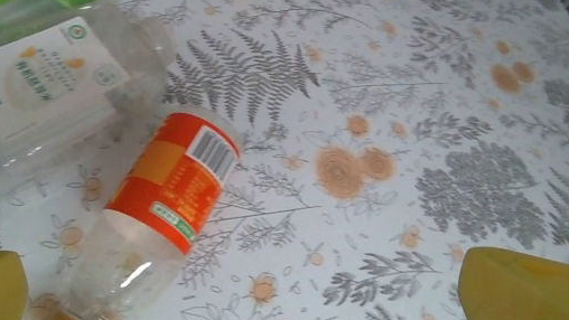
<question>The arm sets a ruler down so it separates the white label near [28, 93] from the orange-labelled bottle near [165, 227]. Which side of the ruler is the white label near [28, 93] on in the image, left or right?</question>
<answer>Left.</answer>
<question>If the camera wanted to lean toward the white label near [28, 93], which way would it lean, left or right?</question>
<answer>Left.</answer>
